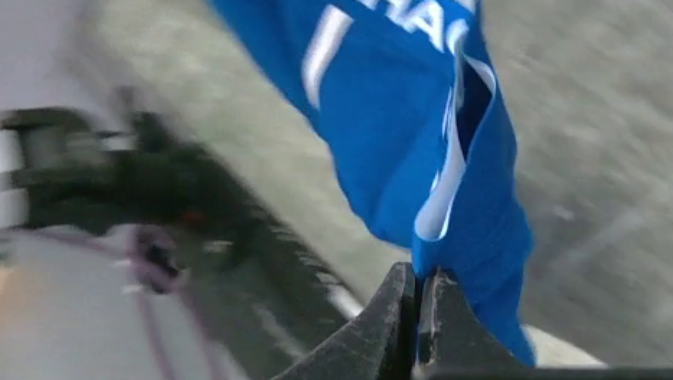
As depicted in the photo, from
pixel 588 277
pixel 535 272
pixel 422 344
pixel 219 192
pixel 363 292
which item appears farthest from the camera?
pixel 219 192

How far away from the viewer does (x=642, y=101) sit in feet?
1.04

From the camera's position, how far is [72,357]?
72.1cm

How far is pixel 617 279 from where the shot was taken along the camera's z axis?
0.32 m

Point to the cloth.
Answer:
[392, 74]

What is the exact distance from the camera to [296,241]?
19.64 inches

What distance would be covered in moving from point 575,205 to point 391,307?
0.857ft

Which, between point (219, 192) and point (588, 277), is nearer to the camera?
point (588, 277)

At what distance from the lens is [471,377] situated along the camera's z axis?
0.03 m

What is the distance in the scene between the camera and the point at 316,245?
48.3cm

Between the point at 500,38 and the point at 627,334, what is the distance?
0.638 ft

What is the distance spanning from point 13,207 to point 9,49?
1.134 ft

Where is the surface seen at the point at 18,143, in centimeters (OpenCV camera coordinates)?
(-21.9, -3.3, 48.5)

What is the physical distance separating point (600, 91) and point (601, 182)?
52 mm

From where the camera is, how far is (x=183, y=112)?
61.6cm

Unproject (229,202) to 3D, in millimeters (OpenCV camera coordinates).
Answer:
(-86, 10, 548)

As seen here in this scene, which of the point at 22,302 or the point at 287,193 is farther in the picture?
the point at 22,302

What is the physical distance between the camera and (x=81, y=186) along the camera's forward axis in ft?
1.62
